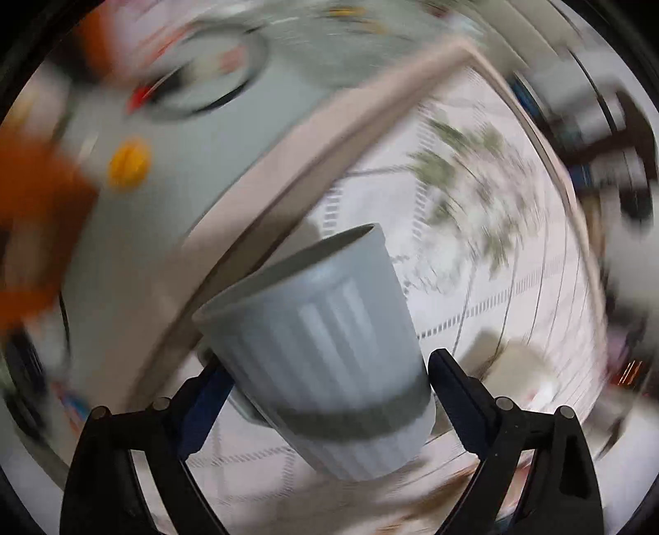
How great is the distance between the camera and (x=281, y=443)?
0.176 m

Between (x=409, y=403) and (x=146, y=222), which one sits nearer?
(x=409, y=403)

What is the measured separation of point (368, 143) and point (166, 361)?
0.220 m

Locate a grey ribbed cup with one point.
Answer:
[325,353]

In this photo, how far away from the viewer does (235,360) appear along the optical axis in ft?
0.263

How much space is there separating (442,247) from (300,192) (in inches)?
4.62

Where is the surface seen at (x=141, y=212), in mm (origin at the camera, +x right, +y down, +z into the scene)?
(-137, -48, 141)

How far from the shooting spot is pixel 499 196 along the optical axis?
19.7 centimetres

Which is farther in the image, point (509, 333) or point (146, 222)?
point (509, 333)

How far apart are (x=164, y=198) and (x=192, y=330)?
9.6cm

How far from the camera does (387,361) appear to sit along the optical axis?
84mm

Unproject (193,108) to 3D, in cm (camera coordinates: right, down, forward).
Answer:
(-10.4, -12.9, 13.8)

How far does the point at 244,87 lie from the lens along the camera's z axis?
145mm

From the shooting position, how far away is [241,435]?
168 mm

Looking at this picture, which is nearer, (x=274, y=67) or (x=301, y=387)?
(x=301, y=387)

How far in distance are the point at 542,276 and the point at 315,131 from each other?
289 mm

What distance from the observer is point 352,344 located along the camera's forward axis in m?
0.076

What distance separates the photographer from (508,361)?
0.176m
